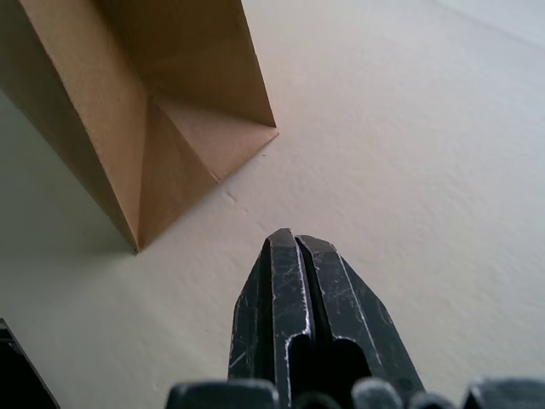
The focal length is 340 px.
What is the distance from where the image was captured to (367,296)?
0.068 meters

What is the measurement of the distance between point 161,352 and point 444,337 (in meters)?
0.111

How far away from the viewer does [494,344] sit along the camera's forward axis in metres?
0.128

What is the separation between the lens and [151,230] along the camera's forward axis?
159 millimetres

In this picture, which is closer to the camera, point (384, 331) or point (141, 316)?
point (384, 331)

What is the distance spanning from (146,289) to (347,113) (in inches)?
5.48

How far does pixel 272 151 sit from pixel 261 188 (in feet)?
0.079

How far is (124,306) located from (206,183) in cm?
6.8

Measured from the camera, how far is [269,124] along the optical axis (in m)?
0.189

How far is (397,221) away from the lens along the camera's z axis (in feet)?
0.509

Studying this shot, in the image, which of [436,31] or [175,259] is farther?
[436,31]

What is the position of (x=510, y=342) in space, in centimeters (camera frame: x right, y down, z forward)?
(9.3, 5.3, 12.8)

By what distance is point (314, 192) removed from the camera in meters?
0.167

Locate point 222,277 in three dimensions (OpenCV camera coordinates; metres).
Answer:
(-0.020, 0.032, 0.148)

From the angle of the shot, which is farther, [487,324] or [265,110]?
[265,110]

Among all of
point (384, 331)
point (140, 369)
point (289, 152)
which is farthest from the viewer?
point (289, 152)

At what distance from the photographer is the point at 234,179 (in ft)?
0.570

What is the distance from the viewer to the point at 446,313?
13.4 cm

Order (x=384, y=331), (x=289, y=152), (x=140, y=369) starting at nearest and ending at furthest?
(x=384, y=331), (x=140, y=369), (x=289, y=152)

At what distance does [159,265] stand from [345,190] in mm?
95

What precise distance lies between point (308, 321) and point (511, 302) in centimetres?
11.9

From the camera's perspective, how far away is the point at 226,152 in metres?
0.180

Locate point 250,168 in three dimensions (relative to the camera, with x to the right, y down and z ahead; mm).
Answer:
(-9, -19, 177)
